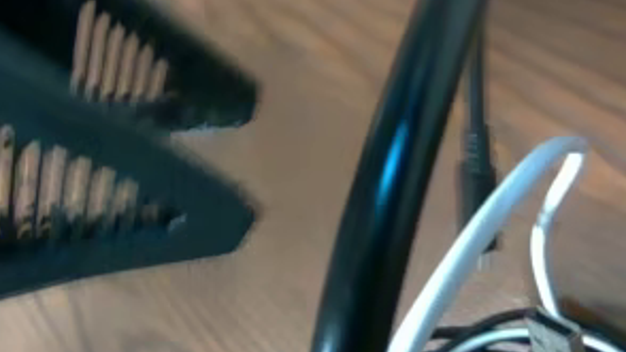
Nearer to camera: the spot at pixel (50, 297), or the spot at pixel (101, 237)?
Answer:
Of the spot at pixel (50, 297) and the spot at pixel (101, 237), the camera is closer to the spot at pixel (101, 237).
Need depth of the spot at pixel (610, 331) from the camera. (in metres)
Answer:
In camera coordinates, the spot at pixel (610, 331) has a depth of 0.262 m.
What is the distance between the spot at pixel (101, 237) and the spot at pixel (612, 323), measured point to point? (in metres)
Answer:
Taking depth into account, the spot at pixel (101, 237) and the spot at pixel (612, 323) are 0.205 m apart.
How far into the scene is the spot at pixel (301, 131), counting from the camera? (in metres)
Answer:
The camera is separated from the spot at pixel (301, 131) by 0.392 m.
